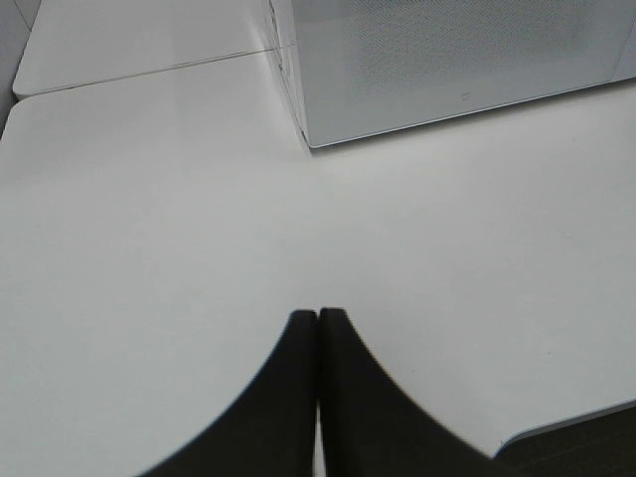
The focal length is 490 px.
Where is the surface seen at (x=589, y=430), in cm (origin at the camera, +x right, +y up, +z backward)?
(18.8, -14.7, -33.9)

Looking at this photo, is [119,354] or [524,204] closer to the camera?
[119,354]

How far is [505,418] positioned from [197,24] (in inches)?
27.74

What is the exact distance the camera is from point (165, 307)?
431mm

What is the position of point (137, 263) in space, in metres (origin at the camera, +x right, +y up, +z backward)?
(-0.170, -0.045, -0.468)

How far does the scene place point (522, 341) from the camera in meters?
0.38

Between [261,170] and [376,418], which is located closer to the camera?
[376,418]

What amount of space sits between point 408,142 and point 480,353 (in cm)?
25.3

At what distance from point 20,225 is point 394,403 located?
0.55m

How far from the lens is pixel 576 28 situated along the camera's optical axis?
493mm

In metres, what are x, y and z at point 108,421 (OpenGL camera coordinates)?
(-0.154, -0.152, -0.368)

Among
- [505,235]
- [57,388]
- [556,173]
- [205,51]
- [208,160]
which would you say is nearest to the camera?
[57,388]

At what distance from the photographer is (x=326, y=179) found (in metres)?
0.52

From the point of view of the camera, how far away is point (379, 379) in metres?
0.09

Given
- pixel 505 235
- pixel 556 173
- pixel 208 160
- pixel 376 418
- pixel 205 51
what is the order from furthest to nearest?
pixel 205 51 → pixel 208 160 → pixel 556 173 → pixel 505 235 → pixel 376 418

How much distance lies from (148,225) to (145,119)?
0.611ft

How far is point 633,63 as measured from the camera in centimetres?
54.7

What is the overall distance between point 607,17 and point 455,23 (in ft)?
0.55

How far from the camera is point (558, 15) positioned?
0.48m

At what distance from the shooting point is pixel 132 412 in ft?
1.22

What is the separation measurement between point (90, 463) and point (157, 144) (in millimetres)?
355

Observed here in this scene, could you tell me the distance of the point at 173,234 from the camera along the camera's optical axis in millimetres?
489

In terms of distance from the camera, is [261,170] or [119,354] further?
[261,170]
